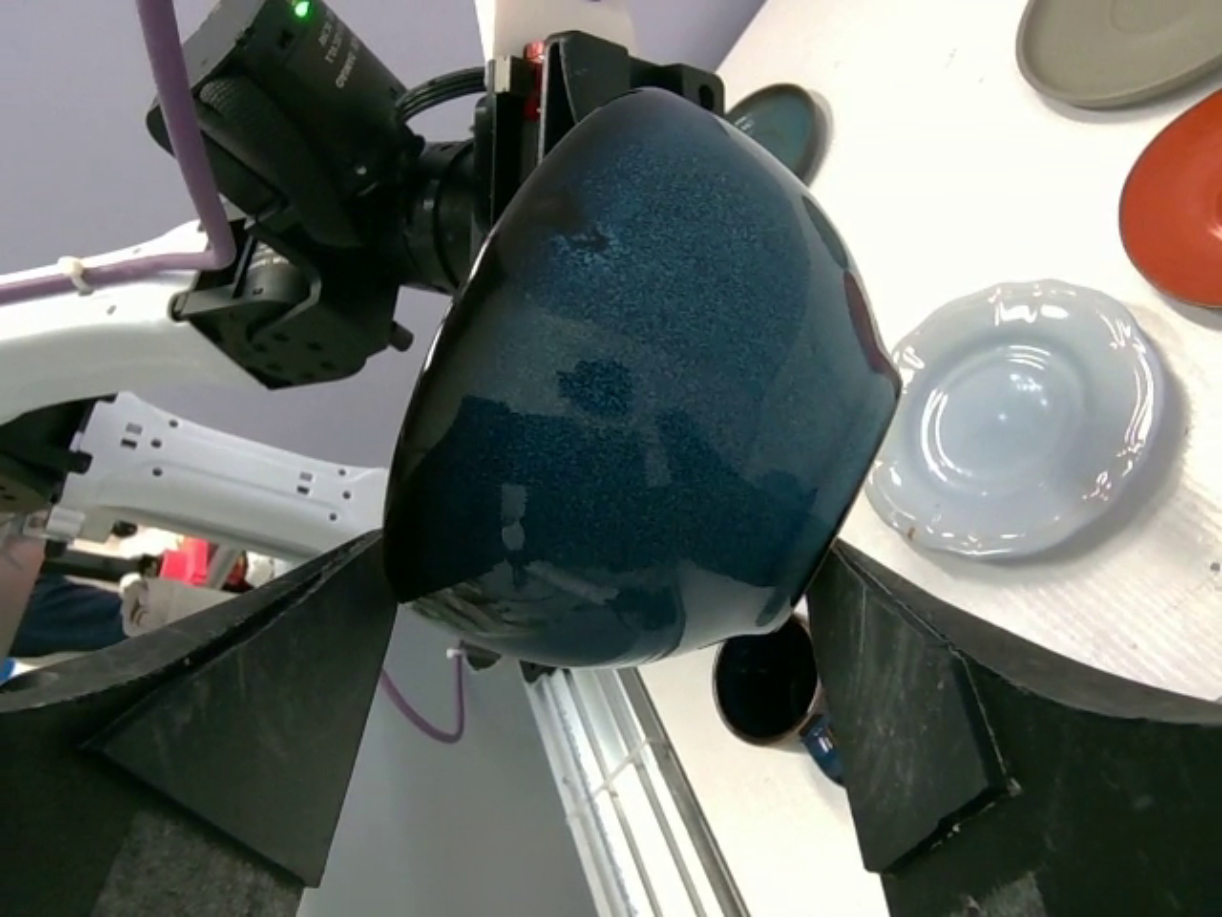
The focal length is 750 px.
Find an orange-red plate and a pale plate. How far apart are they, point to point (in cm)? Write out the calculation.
Orange-red plate: pixel (1173, 190), depth ~ 35.2 cm
Pale plate: pixel (1024, 428), depth ~ 37.3 cm
Difference across the image ~ 12.8 cm
Depth difference = 37.3 - 35.2 = 2.1 cm
Distance = sqrt(difference across the image**2 + depth difference**2) = sqrt(12.8**2 + 2.1**2) = 13.0 cm
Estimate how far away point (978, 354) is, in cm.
40.3
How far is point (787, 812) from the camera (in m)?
0.405
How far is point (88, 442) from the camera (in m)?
0.436
